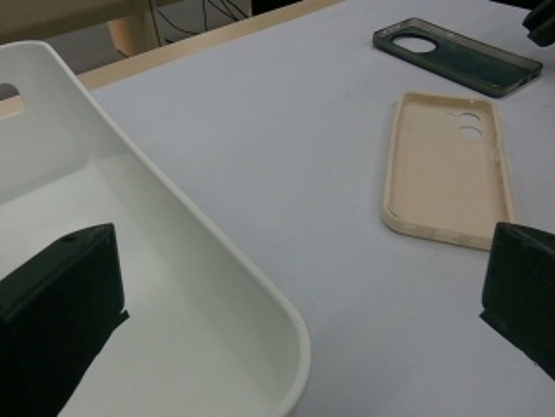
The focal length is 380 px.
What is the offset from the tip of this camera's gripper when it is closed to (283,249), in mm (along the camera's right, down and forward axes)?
(-4, 18, 122)

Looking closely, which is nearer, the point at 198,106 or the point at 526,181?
the point at 526,181

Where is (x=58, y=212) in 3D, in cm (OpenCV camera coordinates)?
(-15.2, 0.3, 25.8)

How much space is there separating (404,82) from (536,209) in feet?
0.606

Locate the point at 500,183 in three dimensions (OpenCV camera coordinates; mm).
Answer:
(161, -18, 273)

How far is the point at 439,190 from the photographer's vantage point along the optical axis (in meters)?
0.269

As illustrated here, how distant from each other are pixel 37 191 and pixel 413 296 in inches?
10.53

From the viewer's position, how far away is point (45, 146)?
0.882ft

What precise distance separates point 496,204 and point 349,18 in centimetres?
35.9

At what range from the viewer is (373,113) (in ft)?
1.121

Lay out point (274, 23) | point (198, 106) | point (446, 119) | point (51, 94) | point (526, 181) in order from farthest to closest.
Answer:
point (274, 23) → point (198, 106) → point (446, 119) → point (526, 181) → point (51, 94)

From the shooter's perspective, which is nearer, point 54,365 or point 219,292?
point 54,365

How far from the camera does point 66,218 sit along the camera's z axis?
25.5 cm

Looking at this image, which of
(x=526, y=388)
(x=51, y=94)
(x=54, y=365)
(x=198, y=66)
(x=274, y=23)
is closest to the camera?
(x=54, y=365)

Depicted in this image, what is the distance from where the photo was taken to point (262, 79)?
39.5 cm

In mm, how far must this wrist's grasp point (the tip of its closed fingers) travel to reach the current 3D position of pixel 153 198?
83

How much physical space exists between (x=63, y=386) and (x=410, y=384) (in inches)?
6.20

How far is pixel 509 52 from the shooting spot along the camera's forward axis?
407 millimetres

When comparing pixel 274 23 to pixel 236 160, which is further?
pixel 274 23

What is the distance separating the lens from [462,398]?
6.78 inches

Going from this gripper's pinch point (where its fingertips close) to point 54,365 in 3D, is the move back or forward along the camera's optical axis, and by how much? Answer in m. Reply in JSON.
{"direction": "back", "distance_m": 0.049}

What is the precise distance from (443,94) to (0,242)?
0.369 meters

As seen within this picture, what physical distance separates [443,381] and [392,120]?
22.4 centimetres

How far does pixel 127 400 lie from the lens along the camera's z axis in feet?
0.567

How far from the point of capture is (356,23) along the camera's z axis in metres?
0.493

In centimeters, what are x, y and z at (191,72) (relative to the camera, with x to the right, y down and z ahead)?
(-9.4, -14.9, 41.1)

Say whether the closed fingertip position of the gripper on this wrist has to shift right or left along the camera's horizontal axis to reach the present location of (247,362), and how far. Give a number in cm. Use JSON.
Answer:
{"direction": "left", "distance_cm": 2.3}
